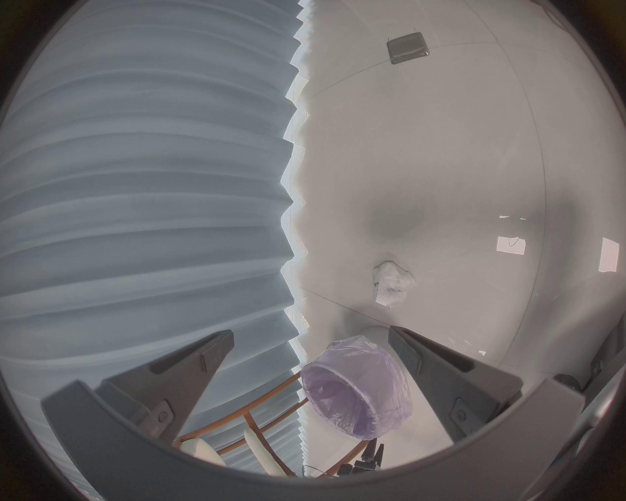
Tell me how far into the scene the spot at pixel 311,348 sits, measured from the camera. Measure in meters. 0.747 meters
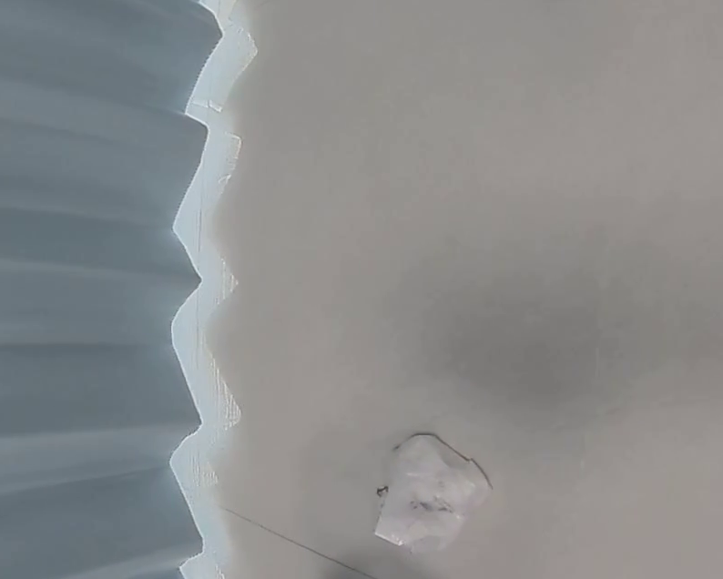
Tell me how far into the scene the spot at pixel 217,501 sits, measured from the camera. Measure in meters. 0.678 meters
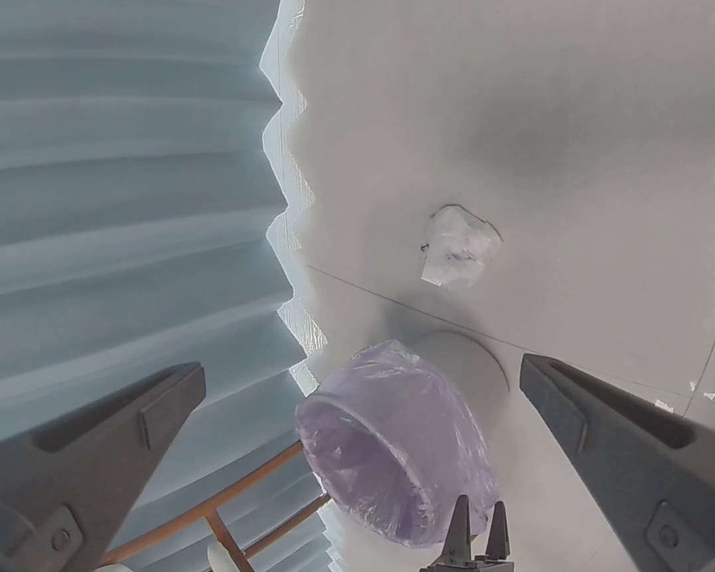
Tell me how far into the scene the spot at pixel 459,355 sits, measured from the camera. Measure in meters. 0.498 meters
